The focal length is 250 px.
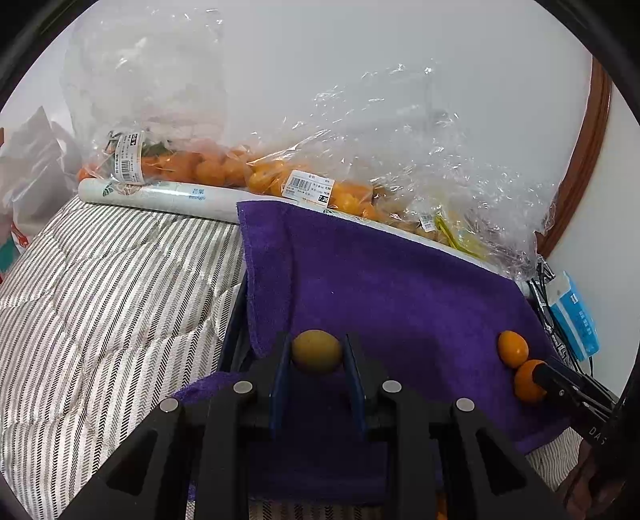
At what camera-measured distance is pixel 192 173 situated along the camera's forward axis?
23.8cm

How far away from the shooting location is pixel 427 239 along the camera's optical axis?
273mm

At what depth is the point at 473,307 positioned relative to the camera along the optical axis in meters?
0.235

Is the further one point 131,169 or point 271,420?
point 131,169

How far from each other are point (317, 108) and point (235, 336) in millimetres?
281

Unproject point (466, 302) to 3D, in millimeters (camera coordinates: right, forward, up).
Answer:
(168, 237, -28)

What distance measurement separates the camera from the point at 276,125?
0.886 ft

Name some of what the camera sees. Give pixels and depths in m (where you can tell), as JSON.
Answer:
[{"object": "white roll", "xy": [160, 198], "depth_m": 0.201}, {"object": "striped bedding", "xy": [100, 300]}, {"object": "loose fruit", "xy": [513, 348], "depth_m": 0.176}, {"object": "small olive-yellow fruit", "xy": [316, 351], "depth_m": 0.106}, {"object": "purple towel", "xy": [400, 296], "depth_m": 0.213}, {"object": "held tangerine", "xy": [528, 380]}]

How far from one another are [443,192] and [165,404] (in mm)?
361

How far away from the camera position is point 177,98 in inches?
6.25

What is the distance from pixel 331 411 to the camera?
12.3 centimetres

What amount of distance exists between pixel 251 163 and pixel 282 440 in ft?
0.963

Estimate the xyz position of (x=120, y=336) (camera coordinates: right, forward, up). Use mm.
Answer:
(-126, 118, -38)

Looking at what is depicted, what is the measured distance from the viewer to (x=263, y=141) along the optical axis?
0.279m

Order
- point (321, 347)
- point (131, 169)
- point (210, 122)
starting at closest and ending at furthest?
point (321, 347)
point (131, 169)
point (210, 122)

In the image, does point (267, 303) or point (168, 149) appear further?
point (168, 149)

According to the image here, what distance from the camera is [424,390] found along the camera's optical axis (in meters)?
0.148

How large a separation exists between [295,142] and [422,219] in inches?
7.36
